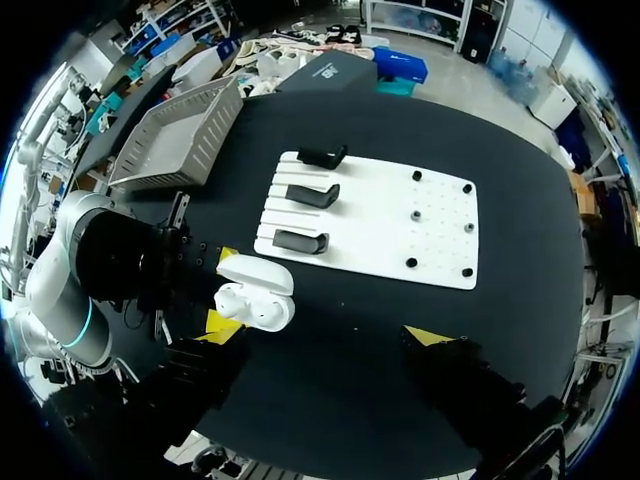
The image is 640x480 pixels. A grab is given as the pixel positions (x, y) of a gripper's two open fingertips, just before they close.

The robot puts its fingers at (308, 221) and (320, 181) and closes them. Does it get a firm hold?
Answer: Yes

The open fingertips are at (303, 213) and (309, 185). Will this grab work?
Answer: Yes

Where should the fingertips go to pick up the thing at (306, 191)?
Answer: [[311, 215], [317, 186]]

